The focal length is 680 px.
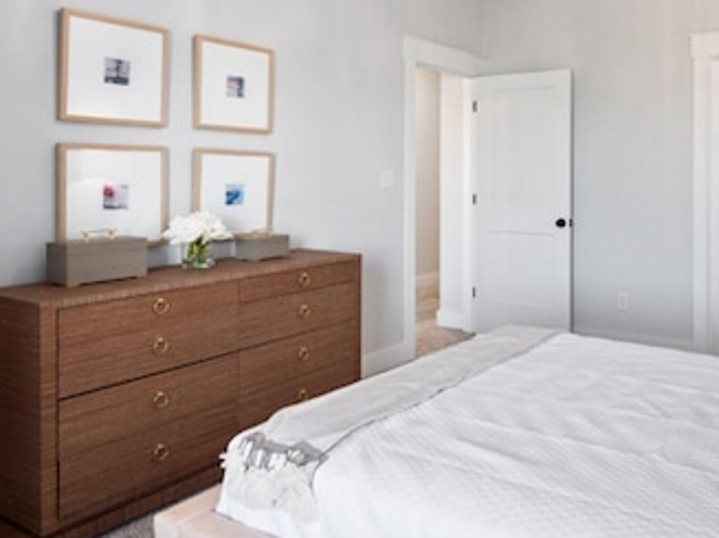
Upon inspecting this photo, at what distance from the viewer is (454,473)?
140 centimetres

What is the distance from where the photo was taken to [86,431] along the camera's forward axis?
2388mm

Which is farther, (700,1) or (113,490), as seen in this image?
(700,1)

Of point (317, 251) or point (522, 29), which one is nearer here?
point (317, 251)

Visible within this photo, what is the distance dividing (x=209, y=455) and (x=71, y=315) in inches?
31.5

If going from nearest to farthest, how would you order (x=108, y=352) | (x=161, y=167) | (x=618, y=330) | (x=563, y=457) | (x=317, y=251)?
1. (x=563, y=457)
2. (x=108, y=352)
3. (x=161, y=167)
4. (x=317, y=251)
5. (x=618, y=330)

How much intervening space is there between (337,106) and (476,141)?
5.01 feet

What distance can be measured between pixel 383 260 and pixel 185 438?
1.92m

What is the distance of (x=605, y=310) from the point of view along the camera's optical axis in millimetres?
4575

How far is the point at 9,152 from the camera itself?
2.67m

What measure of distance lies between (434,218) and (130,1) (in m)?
4.72

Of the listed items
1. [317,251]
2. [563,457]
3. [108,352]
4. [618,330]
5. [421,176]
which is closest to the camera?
[563,457]

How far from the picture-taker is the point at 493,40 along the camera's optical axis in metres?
4.93

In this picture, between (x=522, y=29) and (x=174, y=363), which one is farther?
(x=522, y=29)

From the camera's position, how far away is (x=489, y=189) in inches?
198

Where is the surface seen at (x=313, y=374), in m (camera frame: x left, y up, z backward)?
(0.19, -0.48, -3.20)

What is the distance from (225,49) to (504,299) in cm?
273

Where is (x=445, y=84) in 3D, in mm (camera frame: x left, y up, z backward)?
(-725, 1537, -5564)

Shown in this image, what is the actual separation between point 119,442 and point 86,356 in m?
0.33

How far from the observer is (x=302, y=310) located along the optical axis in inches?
123

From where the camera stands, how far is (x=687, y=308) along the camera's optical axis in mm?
4172

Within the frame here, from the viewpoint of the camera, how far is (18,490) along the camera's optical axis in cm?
241

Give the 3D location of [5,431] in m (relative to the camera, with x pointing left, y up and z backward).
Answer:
(1.12, -0.53, -2.46)
